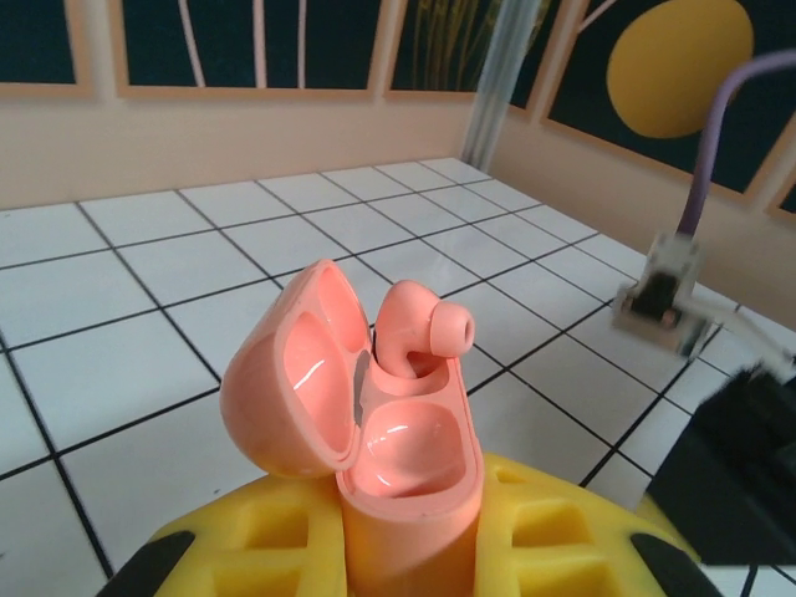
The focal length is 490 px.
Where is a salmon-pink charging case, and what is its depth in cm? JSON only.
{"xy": [407, 467], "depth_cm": 7.6}
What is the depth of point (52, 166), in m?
0.458
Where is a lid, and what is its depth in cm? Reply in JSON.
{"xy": [291, 403], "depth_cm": 6.0}
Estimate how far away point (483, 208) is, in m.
0.703
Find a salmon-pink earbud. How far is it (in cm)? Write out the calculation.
Pixel: (416, 322)
Endpoints: (379, 316), (459, 356)
Size in the image = sqrt((459 - 379)^2 + (356 - 316)^2) = 89 px
Real size: about 1.9 cm
Distance = focal length * real size / size in the image = 490 * 1.9 / 89 = 10.5 cm
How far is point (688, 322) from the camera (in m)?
0.221
